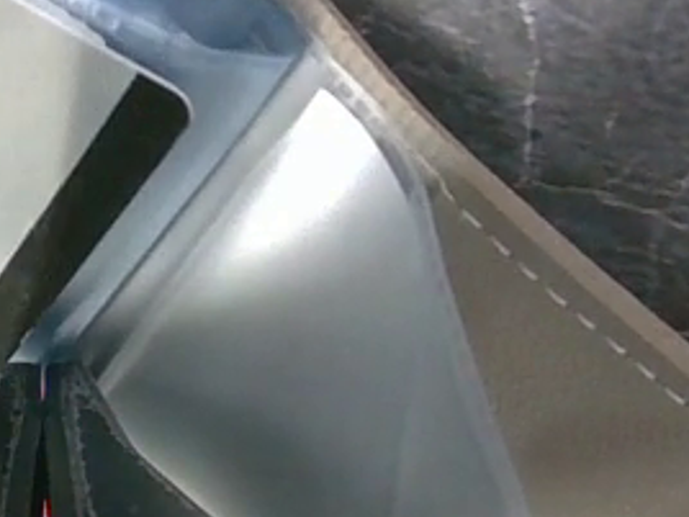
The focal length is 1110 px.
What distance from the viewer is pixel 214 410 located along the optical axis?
13.1cm

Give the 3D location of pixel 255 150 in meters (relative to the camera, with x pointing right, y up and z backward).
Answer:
(-0.009, 0.011, -0.112)

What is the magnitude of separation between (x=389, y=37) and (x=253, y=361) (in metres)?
0.041

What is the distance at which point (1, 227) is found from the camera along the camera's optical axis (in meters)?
0.115

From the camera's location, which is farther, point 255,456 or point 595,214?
point 255,456

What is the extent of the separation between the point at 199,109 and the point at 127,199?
0.014m

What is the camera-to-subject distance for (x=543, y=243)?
0.361 ft

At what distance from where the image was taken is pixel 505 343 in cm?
11.6

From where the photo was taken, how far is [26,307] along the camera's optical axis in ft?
0.405

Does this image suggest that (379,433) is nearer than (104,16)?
No

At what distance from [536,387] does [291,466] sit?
0.030m

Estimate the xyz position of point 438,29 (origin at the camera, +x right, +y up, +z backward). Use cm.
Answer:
(0.8, 2.0, -10.3)

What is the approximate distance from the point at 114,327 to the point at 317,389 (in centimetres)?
2.5

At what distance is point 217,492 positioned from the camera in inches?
5.37

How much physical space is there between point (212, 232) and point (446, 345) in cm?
2.6

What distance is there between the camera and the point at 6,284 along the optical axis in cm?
12.1

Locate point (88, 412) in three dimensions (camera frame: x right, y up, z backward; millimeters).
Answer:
(-27, -17, -118)

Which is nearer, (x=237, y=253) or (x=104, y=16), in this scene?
(x=104, y=16)

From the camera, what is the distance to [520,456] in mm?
122

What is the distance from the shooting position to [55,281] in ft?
0.397
